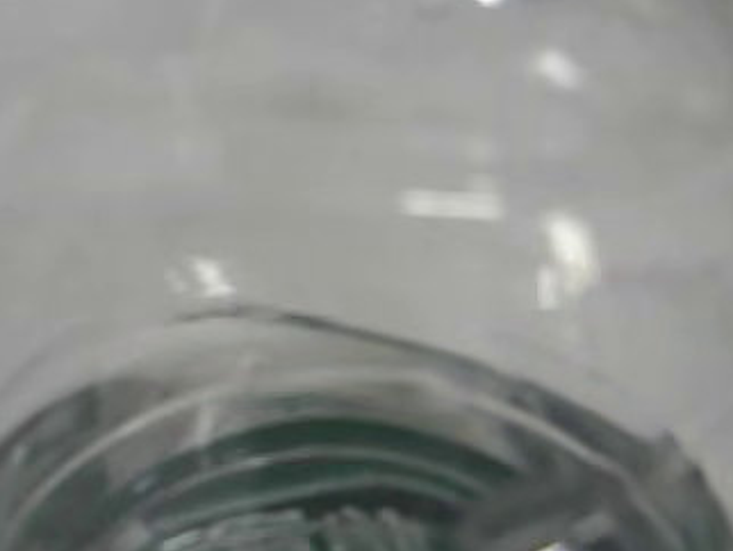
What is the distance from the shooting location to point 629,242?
31.8 centimetres

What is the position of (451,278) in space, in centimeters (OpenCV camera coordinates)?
(2.3, 0.1, 30.2)

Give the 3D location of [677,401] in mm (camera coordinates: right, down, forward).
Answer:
(69, 28, 254)

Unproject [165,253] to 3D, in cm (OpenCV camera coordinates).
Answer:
(-5.6, -0.6, 31.1)

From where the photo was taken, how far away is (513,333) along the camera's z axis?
0.916 feet

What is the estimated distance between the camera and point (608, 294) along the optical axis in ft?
0.962

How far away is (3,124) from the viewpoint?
0.388m

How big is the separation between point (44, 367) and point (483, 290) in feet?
0.375

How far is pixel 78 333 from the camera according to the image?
0.910 feet

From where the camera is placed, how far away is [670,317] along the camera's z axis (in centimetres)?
28.2

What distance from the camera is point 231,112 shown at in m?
0.391

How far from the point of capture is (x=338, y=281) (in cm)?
30.0

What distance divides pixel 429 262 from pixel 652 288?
5.9 cm

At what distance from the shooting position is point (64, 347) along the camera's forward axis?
273 millimetres
